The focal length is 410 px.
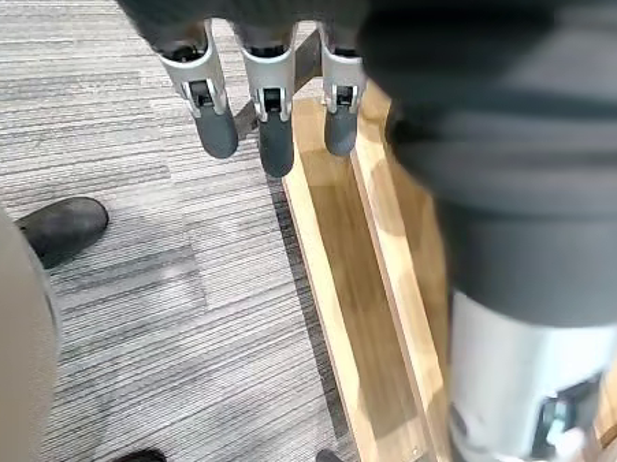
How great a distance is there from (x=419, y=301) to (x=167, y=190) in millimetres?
355

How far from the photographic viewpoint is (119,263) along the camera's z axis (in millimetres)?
514

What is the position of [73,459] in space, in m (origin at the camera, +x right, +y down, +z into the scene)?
(-0.274, 0.266, 0.489)

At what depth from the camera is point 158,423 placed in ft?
1.738

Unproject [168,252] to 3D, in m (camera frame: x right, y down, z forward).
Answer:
(-0.182, 0.026, 0.541)

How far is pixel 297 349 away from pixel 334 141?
50.6 cm

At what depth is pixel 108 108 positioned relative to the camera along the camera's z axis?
516 mm

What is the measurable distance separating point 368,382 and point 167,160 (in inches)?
15.70

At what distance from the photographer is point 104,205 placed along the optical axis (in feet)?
1.673

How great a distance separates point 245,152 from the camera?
596 millimetres

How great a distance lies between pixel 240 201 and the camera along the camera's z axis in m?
0.588

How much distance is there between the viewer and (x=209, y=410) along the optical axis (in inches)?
21.97

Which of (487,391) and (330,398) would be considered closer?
(487,391)

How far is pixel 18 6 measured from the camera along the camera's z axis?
47.8cm

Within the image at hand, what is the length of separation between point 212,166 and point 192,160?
0.029 metres

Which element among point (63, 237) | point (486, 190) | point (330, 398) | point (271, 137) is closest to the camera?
point (486, 190)

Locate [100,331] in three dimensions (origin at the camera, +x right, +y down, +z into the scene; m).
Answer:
(-0.251, 0.121, 0.503)

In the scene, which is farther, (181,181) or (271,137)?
(181,181)

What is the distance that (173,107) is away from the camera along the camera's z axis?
0.552 m

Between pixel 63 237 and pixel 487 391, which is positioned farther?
pixel 63 237

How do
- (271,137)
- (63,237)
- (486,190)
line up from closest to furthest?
(486,190) < (271,137) < (63,237)

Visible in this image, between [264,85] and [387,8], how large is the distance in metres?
0.085

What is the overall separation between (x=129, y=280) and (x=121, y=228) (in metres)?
0.066
